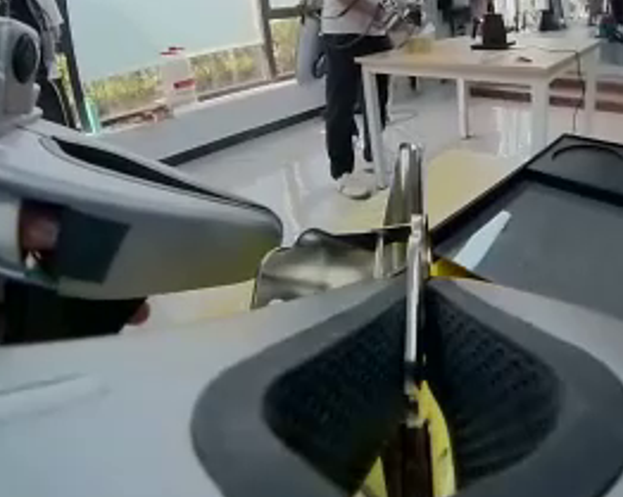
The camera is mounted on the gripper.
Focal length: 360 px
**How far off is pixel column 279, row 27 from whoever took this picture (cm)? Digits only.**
785.3

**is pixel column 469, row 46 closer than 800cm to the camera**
yep

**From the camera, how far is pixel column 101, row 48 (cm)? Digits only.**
617.4

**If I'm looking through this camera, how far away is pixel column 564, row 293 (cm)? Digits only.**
51.6

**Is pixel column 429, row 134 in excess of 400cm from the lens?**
yep

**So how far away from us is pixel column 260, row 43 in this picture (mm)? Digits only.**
7843

